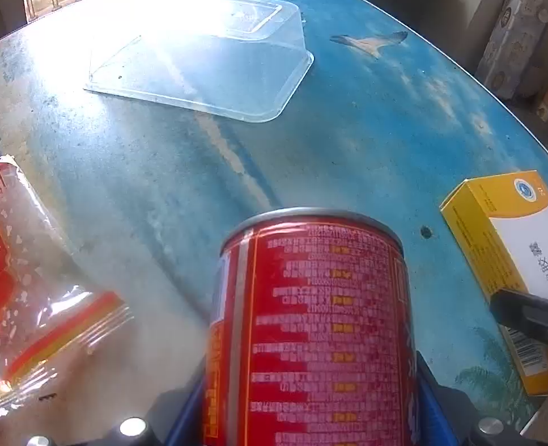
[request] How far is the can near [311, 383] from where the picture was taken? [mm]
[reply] Maybe 70 millimeters.
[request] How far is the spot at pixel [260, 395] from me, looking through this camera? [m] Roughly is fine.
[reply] Somewhere near 0.07 meters.
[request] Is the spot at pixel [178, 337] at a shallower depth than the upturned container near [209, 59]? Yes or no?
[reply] Yes.
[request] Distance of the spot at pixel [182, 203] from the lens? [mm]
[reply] About 171 millimeters.
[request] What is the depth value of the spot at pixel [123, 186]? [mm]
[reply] Close to 174 millimeters.
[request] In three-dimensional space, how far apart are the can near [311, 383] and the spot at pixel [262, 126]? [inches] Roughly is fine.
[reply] About 6 inches apart.
